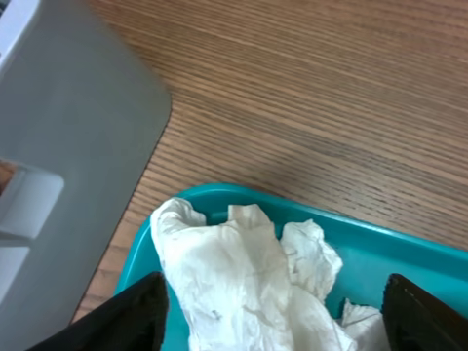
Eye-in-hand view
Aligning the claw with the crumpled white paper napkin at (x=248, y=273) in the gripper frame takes 1.1 centimeters left and 2.2 centimeters down.
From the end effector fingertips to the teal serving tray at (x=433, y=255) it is 11.1 centimeters.
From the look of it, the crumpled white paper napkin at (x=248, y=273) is 13.3 centimeters from the camera.
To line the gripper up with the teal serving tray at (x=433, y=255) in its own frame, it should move 8.4 centimeters right and 3.7 centimeters down.
